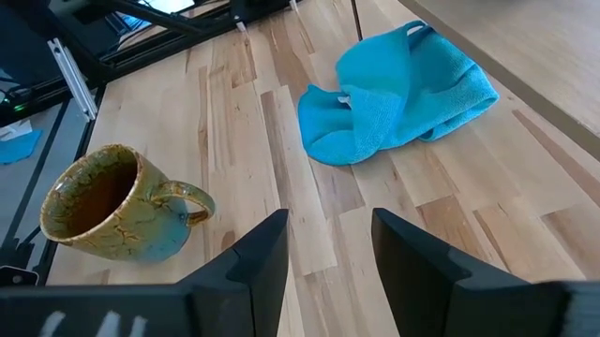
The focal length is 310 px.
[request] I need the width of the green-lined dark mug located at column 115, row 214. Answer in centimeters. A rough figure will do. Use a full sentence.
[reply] Width-wise, the green-lined dark mug located at column 115, row 214 comes in at 9 cm.
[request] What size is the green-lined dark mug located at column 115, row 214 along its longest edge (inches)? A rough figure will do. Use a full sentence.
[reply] The estimate for the length of the green-lined dark mug located at column 115, row 214 is 5 in.
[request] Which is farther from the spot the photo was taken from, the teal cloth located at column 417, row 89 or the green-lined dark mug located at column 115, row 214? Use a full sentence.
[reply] Between the teal cloth located at column 417, row 89 and the green-lined dark mug located at column 115, row 214, the one lying at greater depth is the teal cloth.
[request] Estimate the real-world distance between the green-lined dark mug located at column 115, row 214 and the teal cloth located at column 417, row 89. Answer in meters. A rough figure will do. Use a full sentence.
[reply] In the real scene, the green-lined dark mug located at column 115, row 214 and the teal cloth located at column 417, row 89 are separated by 0.32 m, point to point.
